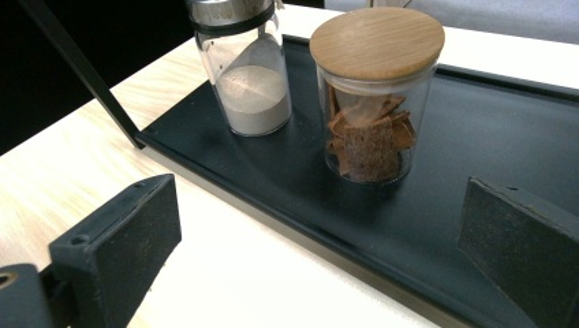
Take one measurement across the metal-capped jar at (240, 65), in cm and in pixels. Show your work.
Physical size ≈ 5.6 cm
Edges: (206, 70), (285, 59)
Size in the image = √((285 − 206)² + (70 − 59)²) = 80 px
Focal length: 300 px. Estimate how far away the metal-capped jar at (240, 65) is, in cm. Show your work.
Depth = focal length × physical size / size in the image = 300 × 5.6 / 80 = 21.0 cm
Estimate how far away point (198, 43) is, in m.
0.195
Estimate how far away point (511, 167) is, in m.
0.191
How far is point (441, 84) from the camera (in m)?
0.254
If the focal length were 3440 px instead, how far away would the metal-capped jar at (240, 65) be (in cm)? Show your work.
Depth = focal length × physical size / size in the image = 3440 × 5.6 / 80 = 240.8 cm
